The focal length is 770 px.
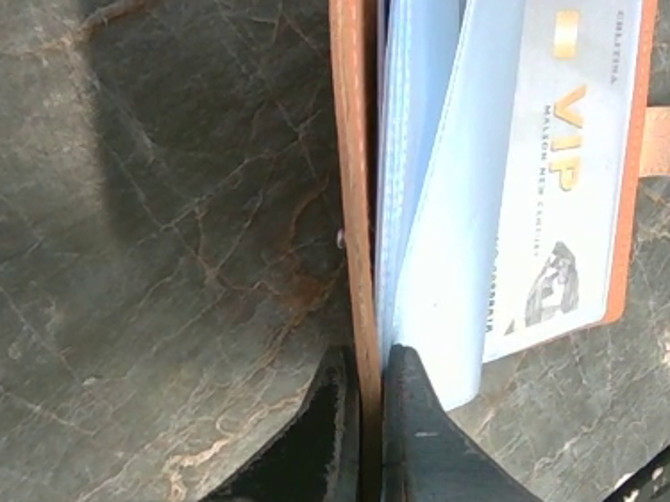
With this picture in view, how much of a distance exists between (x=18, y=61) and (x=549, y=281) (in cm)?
13.6

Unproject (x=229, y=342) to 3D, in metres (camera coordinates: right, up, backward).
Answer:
(-0.022, -0.020, -0.167)

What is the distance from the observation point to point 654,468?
294mm

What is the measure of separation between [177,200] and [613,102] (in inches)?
4.63

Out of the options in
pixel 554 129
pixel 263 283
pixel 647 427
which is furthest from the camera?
pixel 647 427

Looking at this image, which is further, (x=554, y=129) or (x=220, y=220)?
(x=554, y=129)

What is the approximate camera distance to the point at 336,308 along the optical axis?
181 mm

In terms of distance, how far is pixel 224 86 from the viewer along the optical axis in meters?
0.151

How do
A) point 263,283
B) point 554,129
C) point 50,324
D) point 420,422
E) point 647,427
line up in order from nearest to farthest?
point 420,422 → point 50,324 → point 263,283 → point 554,129 → point 647,427

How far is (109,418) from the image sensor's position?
0.155 metres

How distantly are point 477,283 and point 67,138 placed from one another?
85mm

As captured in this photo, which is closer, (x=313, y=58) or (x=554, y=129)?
(x=313, y=58)

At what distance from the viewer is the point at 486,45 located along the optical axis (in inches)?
5.94

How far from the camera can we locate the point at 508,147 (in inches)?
6.52

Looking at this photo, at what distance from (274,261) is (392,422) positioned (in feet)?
0.238

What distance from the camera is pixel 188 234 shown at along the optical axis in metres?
0.155

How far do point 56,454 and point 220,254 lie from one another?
0.163 ft

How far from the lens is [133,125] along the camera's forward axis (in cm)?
14.3

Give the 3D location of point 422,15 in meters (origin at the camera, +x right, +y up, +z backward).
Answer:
(0.014, 0.039, -0.127)

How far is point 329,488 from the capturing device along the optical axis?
0.268 ft

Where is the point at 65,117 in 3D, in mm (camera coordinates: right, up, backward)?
(-46, 23, -136)

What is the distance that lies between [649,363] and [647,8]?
0.425ft

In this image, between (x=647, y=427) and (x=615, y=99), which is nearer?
(x=615, y=99)
